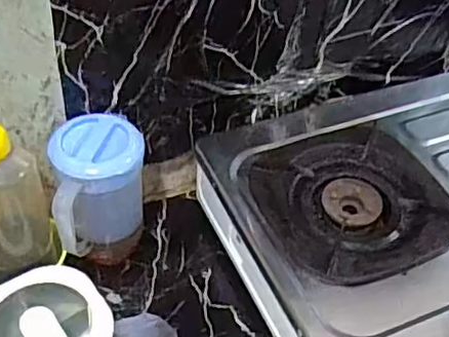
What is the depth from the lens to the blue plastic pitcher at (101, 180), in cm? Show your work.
Edges: (100, 113), (100, 263)
Actual size across the line of sight ≈ 18.2 cm
Size in pixels = 263 - 113 = 150 px
Focal length ≈ 620 px
Distance from the camera = focal length · actual size / size in pixels = 620 · 18.2 / 150 = 75.2 cm
